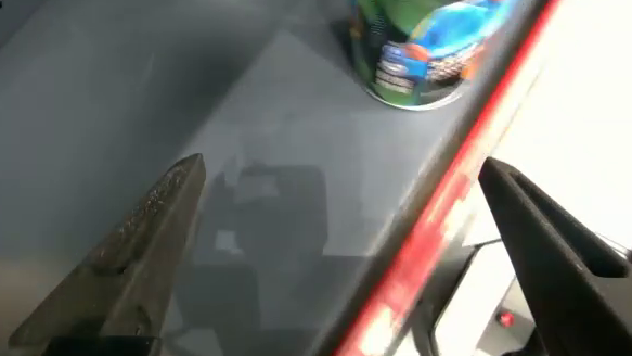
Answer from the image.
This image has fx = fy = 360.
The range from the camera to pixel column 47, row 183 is 20.2cm.
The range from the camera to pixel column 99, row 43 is 23.2cm.
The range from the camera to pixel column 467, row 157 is 18.2cm.
